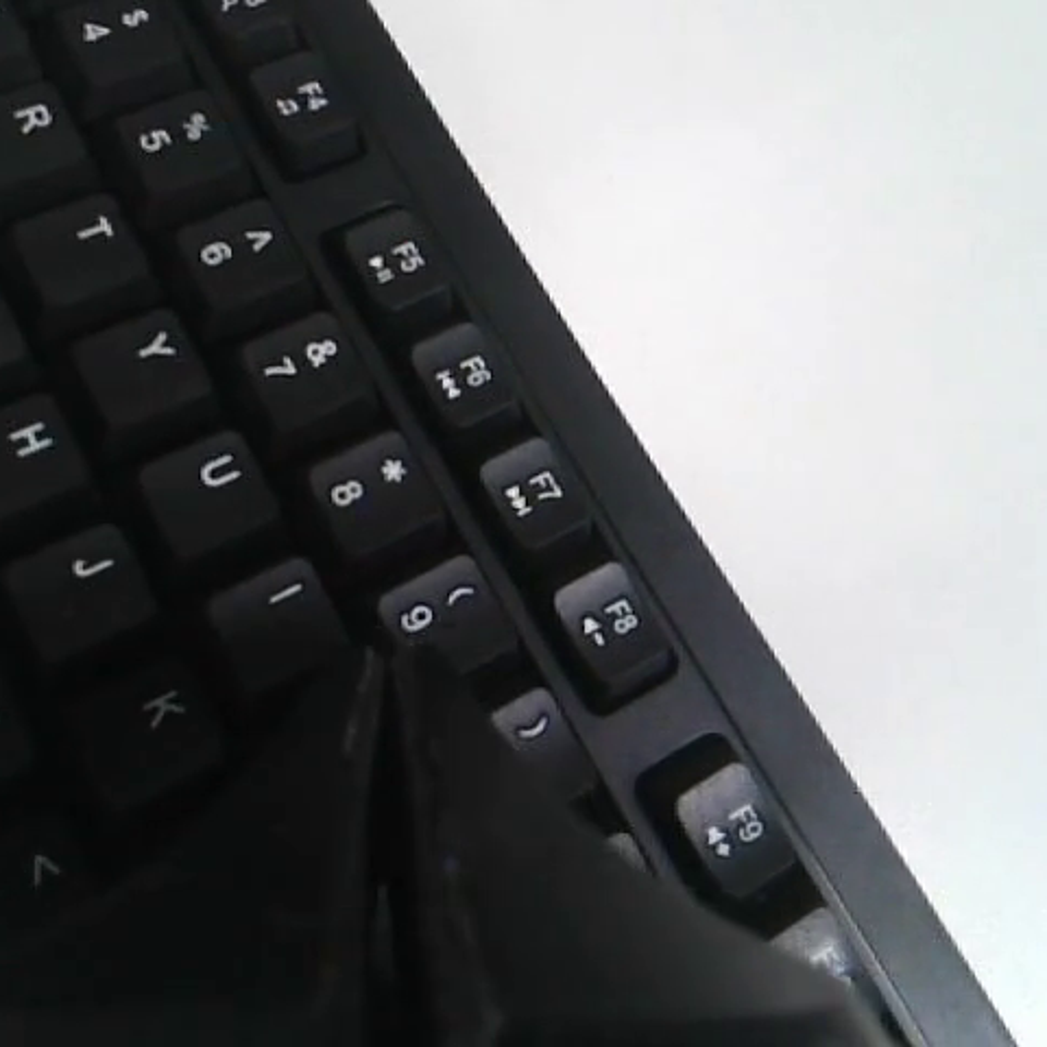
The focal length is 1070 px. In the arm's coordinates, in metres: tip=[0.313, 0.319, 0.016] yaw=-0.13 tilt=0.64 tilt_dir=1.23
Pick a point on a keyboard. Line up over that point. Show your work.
Keyboard: at (127, 371)
Spot straight below the gripper: (371, 781)
Error right in the image ~ -0.032 m
Error up in the image ~ 0.050 m
Image right, in the arm's axes = (cos(yaw), sin(yaw)) = (cos(-0.13), sin(-0.13)) = (0.992, -0.130)
Image up, in the arm's axes = (-sin(yaw), cos(yaw)) = (0.130, 0.992)
Move = error right * image right + error up * image up = -0.032 * (0.992, -0.130) + 0.050 * (0.130, 0.992) = (-0.025, 0.054) m
Target = tip + move = (0.313, 0.319) + (-0.025, 0.054) = (0.288, 0.373) m
Length of the move = sqrt((-0.025)**2 + 0.054**2) = 0.060 m
Lined up before moving (within 0.02 m)? 0.060 >= 0.02, so no
